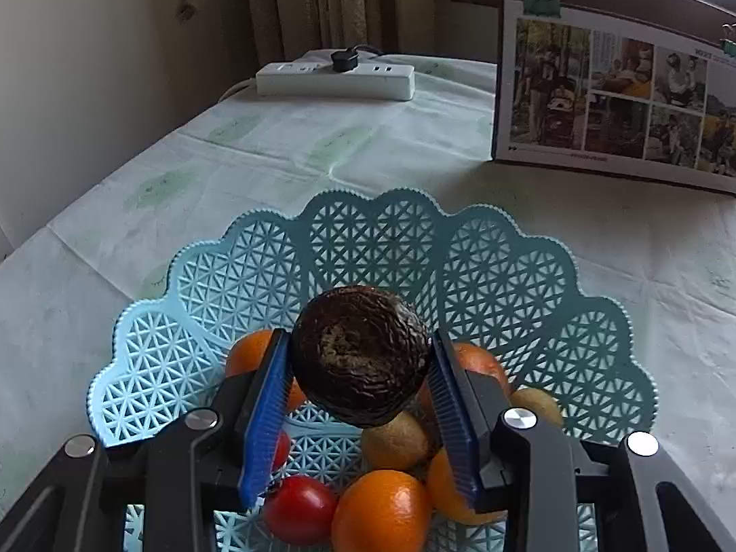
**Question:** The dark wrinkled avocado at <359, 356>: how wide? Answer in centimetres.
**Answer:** I'd estimate 3.9 cm.

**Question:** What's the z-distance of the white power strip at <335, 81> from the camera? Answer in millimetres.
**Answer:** It's about 446 mm away.

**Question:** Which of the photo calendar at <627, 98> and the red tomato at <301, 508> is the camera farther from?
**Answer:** My answer is the photo calendar.

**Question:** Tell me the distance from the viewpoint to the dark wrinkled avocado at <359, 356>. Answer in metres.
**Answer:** 0.107 m, roughly.

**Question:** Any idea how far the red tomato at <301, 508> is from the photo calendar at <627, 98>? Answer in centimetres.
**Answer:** 37.3 cm or so.

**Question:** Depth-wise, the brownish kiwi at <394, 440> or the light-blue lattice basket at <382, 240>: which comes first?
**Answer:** The brownish kiwi is the nearer one.

